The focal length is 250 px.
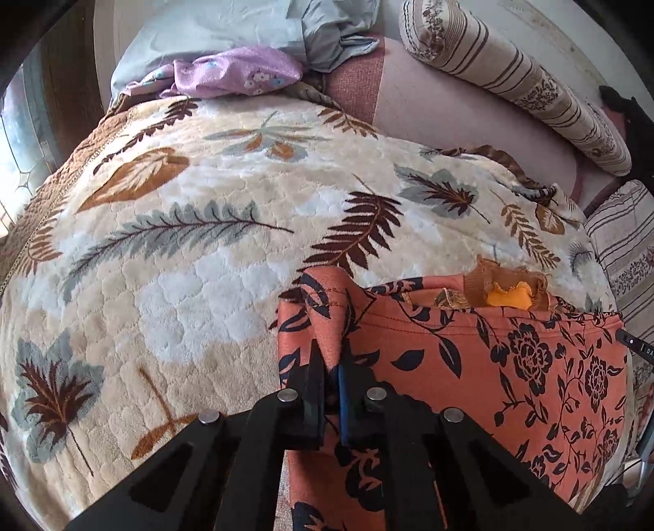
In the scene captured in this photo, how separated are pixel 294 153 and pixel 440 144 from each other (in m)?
0.32

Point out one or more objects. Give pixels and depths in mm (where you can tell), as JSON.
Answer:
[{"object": "purple floral cloth", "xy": [229, 71]}, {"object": "leaf-patterned blanket", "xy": [184, 244], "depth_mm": 197}, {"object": "pale blue cloth", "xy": [229, 29]}]

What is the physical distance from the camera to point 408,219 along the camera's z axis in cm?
26.3

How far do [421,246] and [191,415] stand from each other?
0.25m

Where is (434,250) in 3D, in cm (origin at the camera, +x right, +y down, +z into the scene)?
(11.5, -3.3, 24.8)

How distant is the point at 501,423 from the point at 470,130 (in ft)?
1.70

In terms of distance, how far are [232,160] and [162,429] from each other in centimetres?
28.9

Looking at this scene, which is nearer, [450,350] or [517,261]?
[450,350]

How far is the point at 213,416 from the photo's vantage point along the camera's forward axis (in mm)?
64

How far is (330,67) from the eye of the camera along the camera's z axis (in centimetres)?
35.8

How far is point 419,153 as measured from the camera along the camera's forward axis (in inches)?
15.09

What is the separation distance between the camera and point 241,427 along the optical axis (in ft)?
0.22

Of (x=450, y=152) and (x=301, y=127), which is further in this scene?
(x=450, y=152)

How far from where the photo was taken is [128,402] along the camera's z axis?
0.389ft

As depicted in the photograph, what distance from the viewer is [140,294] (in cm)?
16.5

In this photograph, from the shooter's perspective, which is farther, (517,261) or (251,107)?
(251,107)

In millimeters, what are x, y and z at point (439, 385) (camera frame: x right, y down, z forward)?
(73, 67, 139)

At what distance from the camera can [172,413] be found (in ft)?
0.41
